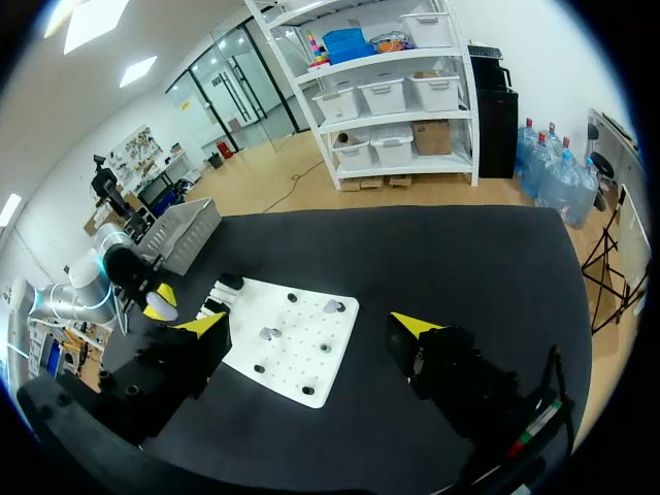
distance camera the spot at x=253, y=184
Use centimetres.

Roughly 255.4 centimetres.

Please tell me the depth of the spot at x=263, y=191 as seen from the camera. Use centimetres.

Somewhere near 231.1 centimetres.

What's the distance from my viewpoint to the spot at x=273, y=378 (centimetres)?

About 24.8 centimetres from the camera.

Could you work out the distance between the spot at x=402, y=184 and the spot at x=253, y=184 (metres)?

~1.783 metres

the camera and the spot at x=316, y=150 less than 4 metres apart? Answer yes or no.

Yes.

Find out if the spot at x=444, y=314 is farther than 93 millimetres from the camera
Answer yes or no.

Yes.

